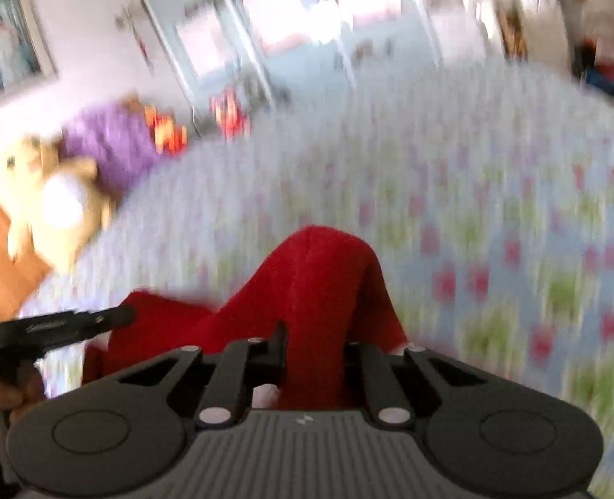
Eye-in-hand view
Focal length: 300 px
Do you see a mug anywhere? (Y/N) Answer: N.
From where this photo was taken, how far away is the floral bedspread at (488, 233) (cm)? Round it. Don't guess: give 'n/a' if it isn't shown. Answer: 33 centimetres.
